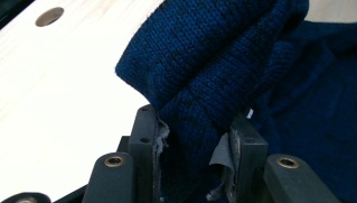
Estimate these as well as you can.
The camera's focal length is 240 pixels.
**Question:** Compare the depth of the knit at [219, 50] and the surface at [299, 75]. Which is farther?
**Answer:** surface at [299, 75]

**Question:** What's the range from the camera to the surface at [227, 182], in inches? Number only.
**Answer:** 3.6

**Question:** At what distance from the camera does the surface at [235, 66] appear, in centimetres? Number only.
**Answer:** 8.7

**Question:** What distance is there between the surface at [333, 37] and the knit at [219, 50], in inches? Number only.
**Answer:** 7.0

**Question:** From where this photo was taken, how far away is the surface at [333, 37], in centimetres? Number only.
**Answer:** 21.4

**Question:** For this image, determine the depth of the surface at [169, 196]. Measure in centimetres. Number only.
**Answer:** 11.2

